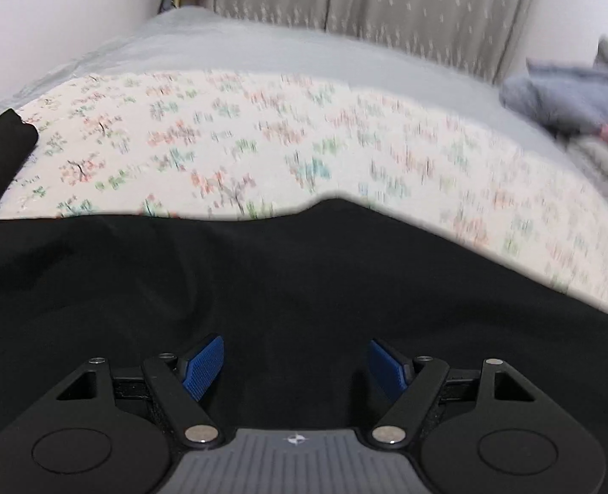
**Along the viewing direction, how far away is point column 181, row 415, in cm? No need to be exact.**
6 cm from the camera.

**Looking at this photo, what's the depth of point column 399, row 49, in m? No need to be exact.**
1.76 m, roughly.

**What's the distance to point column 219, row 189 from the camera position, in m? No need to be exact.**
It's 0.23 m away.

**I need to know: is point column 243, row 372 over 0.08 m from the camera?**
Yes

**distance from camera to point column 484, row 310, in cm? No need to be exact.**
Depth: 17 cm.

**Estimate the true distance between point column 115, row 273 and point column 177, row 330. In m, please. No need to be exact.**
That's roughly 0.05 m.

